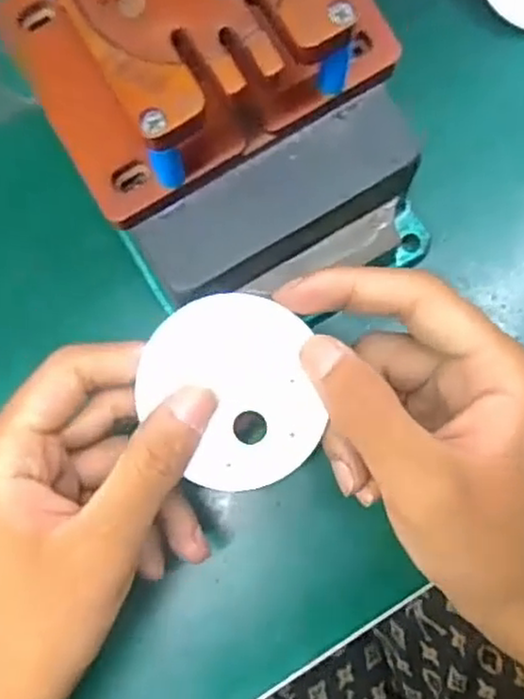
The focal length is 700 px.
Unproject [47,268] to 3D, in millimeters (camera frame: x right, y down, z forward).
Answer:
(-95, -33, 321)

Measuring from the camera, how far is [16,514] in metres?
0.207

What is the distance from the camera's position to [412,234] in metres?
0.297

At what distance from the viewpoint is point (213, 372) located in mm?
233

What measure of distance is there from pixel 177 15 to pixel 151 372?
10.4cm

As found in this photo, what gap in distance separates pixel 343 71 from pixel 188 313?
92 mm

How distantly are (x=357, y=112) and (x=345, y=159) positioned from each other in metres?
0.016

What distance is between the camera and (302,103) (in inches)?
9.60

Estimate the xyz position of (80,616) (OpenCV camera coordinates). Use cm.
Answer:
(-5.4, 8.1, 20.2)

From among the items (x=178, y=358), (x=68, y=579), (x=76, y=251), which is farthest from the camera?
(x=76, y=251)

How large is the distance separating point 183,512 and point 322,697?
0.226 metres

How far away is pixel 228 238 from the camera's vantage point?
0.814 feet

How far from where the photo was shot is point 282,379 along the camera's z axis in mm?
233

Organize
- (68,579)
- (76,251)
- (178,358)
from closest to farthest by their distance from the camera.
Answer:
(68,579) → (178,358) → (76,251)

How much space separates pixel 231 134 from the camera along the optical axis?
0.790ft

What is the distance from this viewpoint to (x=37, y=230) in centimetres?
32.2

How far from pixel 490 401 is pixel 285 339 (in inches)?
2.66

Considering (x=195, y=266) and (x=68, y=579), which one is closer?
(x=68, y=579)

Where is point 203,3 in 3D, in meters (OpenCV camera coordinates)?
(-0.016, -0.096, 0.213)

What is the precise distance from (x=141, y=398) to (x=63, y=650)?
0.082m

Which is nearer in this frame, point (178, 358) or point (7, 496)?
point (7, 496)

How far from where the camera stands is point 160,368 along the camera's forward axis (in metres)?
0.232

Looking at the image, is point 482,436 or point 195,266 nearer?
point 482,436
